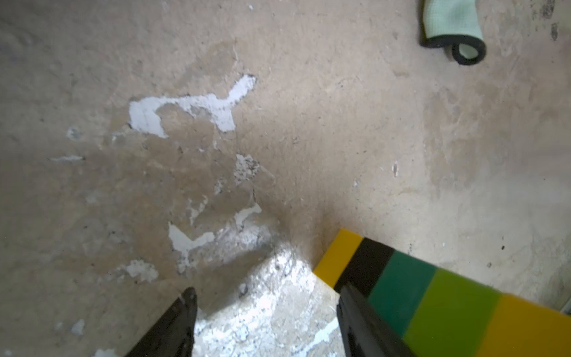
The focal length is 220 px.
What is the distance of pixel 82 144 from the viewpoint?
8.3 cm

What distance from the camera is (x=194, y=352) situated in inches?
4.21

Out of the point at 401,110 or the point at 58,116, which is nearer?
the point at 58,116

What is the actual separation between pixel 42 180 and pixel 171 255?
0.055 meters

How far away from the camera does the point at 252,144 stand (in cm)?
11.5

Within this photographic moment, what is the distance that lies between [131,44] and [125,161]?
0.151 ft

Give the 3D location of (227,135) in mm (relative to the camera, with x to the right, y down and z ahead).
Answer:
(-29, -20, 109)

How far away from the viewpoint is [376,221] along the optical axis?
158 mm

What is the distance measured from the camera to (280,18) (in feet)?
0.390

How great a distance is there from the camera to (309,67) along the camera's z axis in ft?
0.421

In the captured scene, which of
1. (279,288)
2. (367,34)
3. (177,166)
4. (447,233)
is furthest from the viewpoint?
(447,233)

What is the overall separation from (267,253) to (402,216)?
0.109m

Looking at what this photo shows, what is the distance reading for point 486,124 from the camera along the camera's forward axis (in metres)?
0.216

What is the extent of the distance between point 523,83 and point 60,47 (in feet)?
1.239

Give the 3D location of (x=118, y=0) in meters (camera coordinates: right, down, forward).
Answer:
(-0.069, -0.069, 0.086)

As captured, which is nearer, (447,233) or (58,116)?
(58,116)

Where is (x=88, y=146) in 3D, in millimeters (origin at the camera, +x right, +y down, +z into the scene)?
(-79, -12, 84)

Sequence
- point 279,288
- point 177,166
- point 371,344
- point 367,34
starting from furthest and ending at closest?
point 367,34, point 279,288, point 177,166, point 371,344

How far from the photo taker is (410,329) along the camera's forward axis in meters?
0.083

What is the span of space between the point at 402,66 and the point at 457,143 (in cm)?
8.7

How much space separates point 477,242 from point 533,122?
0.507ft

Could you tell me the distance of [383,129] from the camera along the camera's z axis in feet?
0.516

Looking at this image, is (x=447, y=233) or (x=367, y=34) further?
(x=447, y=233)
